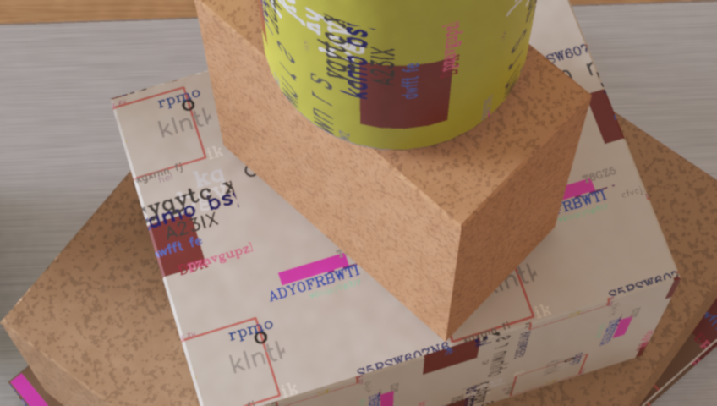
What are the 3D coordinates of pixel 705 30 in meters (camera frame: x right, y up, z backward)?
(0.151, 0.075, -0.791)

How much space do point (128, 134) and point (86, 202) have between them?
0.712ft

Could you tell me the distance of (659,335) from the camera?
2.027 ft

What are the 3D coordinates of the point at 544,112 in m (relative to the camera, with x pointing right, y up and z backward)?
(0.046, 0.022, -0.448)

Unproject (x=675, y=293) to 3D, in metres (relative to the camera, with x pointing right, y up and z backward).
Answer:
(0.108, -0.031, -0.623)

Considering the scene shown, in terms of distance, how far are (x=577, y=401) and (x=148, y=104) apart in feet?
0.579

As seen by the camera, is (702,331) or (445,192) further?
(702,331)

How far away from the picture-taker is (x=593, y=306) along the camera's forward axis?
534 mm

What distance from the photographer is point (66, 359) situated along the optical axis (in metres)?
0.616

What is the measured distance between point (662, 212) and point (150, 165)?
18.9 centimetres

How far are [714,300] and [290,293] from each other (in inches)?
9.43

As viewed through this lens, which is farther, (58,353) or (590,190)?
(58,353)

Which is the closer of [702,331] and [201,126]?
[201,126]

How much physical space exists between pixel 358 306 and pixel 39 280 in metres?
0.144

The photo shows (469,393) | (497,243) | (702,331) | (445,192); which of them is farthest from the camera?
(702,331)

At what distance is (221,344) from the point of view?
0.529 m

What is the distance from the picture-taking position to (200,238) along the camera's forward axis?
1.775 feet

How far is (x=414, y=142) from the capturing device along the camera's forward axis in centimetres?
43.6

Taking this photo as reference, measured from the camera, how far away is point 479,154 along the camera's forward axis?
0.444 m

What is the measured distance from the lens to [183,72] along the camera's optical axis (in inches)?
30.91

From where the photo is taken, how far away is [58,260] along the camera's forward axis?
2.062 ft

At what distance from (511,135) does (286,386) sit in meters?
0.120

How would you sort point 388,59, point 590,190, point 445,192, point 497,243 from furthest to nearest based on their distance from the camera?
point 590,190 > point 497,243 > point 445,192 > point 388,59
